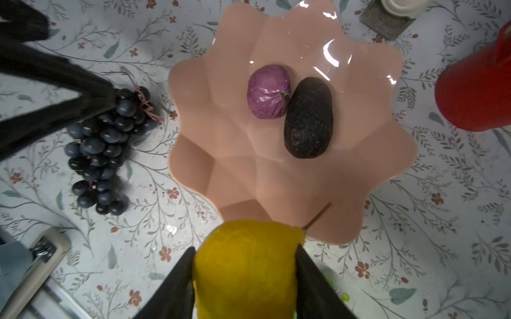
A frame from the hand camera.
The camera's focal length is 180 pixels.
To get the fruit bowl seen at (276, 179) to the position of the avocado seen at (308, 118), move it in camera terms 27 millimetres to the right, 64 millimetres up and 39 millimetres back.
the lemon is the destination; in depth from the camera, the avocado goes closer
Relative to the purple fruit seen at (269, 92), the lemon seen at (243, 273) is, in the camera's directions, 26 millimetres to the left, 108 millimetres down and 123 millimetres back.
